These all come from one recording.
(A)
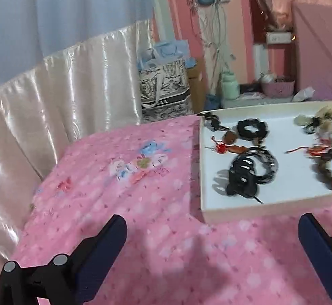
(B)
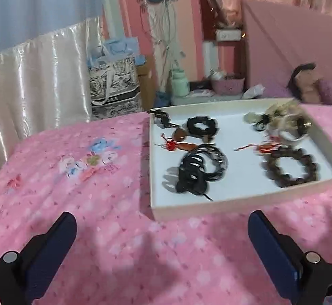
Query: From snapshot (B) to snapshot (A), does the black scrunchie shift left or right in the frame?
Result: right
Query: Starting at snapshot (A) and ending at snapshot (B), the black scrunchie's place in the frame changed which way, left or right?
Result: left
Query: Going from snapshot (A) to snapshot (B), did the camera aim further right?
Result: yes
